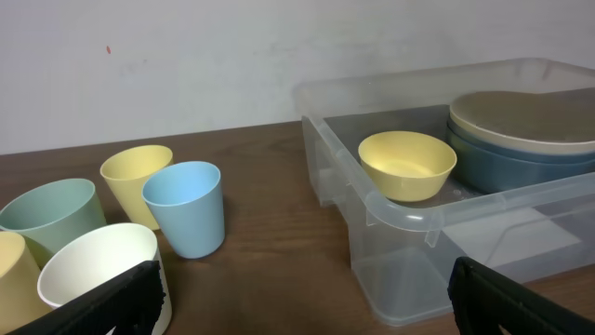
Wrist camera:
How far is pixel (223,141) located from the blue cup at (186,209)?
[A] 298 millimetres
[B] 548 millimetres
A
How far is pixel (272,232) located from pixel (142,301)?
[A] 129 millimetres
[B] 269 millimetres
B
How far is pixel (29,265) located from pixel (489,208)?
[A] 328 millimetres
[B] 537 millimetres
A
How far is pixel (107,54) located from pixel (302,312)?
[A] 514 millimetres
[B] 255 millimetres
A
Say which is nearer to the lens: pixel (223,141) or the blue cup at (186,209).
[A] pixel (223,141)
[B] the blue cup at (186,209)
B
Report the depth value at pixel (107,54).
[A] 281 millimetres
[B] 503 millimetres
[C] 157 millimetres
B
